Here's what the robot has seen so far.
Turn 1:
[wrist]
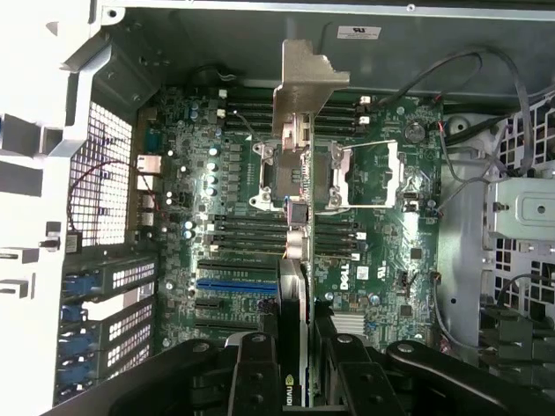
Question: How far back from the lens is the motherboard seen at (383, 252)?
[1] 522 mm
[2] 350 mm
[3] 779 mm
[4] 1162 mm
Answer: 2

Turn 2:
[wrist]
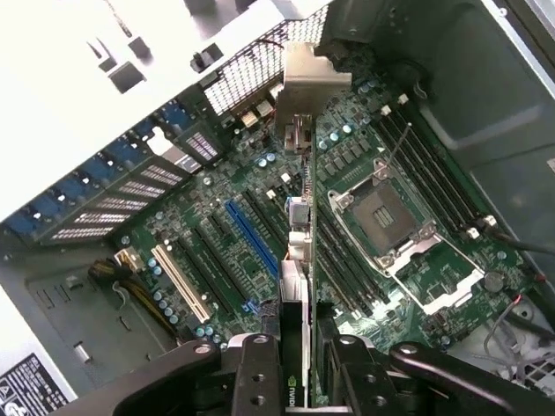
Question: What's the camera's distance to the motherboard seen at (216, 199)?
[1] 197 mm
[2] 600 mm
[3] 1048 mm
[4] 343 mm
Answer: 4

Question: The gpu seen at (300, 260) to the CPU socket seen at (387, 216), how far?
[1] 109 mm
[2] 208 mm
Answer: 2

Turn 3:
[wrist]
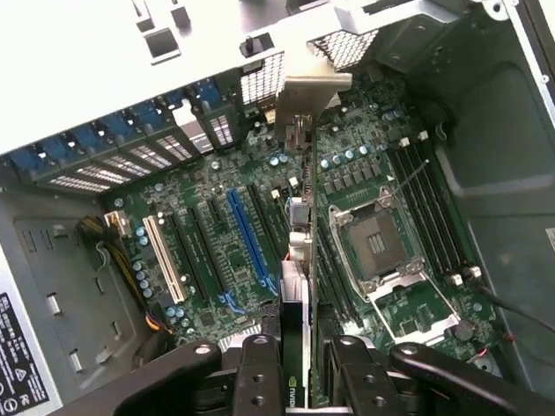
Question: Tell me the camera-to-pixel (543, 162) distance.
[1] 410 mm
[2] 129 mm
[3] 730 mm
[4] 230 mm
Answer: 4

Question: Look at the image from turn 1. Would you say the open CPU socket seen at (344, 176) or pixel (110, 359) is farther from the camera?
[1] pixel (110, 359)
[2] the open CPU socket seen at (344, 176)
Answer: 2

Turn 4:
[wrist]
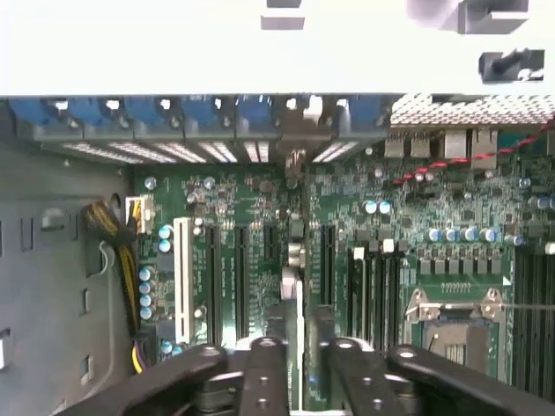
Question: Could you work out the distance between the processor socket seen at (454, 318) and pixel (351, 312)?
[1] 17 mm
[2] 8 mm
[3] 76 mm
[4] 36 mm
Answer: 3

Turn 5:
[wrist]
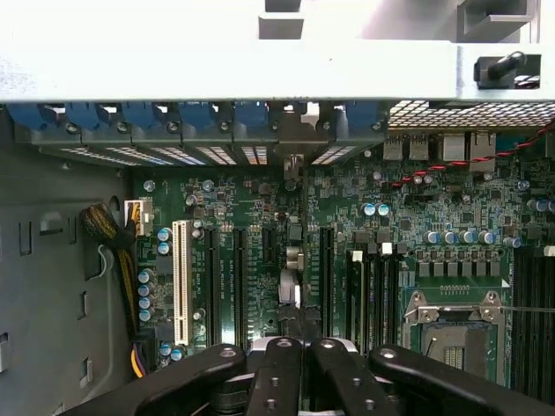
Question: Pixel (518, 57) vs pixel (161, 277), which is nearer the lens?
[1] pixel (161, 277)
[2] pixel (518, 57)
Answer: 2

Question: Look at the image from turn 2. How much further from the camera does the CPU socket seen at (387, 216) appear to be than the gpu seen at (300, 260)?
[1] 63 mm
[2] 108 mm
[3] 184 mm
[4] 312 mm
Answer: 3

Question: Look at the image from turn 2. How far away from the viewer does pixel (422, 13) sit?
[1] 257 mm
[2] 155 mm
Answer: 1

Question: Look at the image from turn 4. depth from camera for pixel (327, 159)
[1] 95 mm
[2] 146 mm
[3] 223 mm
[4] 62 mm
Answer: 3

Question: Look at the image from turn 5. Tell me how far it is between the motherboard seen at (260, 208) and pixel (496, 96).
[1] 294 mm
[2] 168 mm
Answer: 2

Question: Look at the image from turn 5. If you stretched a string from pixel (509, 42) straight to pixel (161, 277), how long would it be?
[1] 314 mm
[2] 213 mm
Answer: 1

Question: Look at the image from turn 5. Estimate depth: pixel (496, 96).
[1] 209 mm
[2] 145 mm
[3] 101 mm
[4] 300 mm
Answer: 3

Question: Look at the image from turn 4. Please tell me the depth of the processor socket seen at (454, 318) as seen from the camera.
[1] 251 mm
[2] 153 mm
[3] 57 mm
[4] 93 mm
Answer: 1

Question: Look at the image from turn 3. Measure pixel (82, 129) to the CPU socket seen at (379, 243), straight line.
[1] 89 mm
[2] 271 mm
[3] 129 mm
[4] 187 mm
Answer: 2

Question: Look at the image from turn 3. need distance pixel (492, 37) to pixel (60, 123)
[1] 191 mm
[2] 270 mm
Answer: 2

